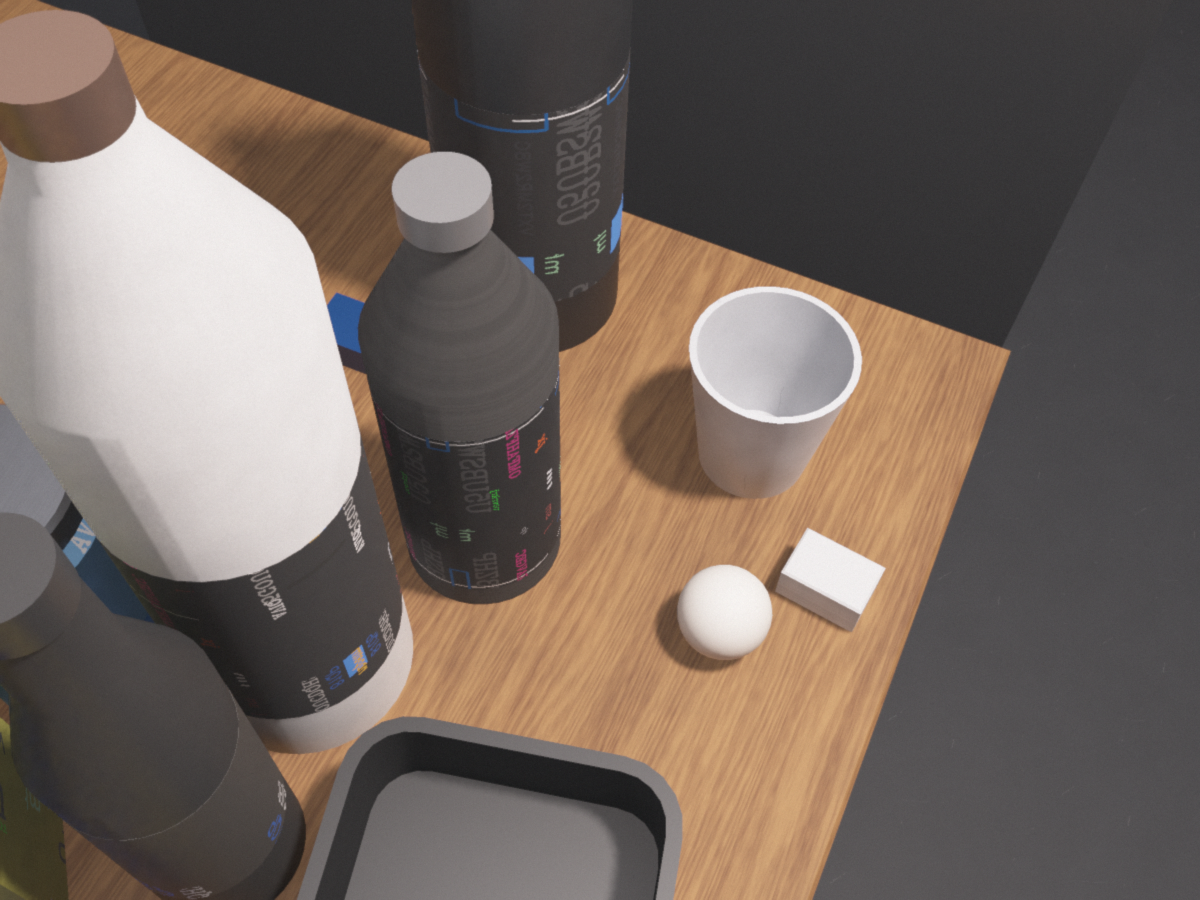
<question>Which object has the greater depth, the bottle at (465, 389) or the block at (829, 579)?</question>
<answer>The block</answer>
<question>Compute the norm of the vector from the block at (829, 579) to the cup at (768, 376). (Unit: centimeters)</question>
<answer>10.5 cm</answer>
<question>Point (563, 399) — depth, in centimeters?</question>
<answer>58.7 cm</answer>
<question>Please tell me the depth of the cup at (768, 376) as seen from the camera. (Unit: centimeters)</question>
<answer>56.3 cm</answer>
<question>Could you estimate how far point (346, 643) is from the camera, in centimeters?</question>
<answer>42.8 cm</answer>
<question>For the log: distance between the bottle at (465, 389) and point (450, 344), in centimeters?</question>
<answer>1.7 cm</answer>
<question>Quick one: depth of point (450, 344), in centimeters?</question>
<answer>38.8 cm</answer>
